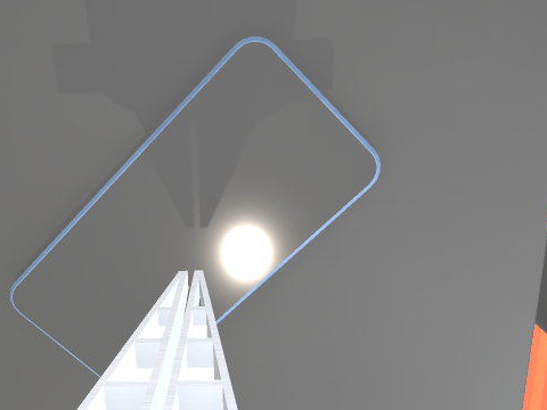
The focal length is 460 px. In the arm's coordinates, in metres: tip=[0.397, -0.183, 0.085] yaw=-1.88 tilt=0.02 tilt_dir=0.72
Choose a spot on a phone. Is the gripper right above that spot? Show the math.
Phone: at (201, 205)
Where the gripper would land: (199, 248)
Gap right in the picture ≈ 0.001 m
Gap up in the picture ≈ 0.019 m
Picture right, in the arm's axes = (cos(yaw), sin(yaw)) = (cos(-1.88), sin(-1.88)) = (-0.304, -0.953)
Picture up, in the arm's axes = (-sin(yaw), cos(yaw)) = (0.953, -0.304)
Move = gap right × picture right + gap up × picture up = 0.001 × (-0.304, -0.953) + 0.019 × (0.953, -0.304) = (0.018, -0.007) m
Goal = tip + move = (0.397, -0.183) + (0.018, -0.007) = (0.415, -0.190) m
Distance to move = √(0.018² + (-0.007)²) = 0.019 m
Lined up (within 0.02 m)? 0.019 < 0.02, so yes
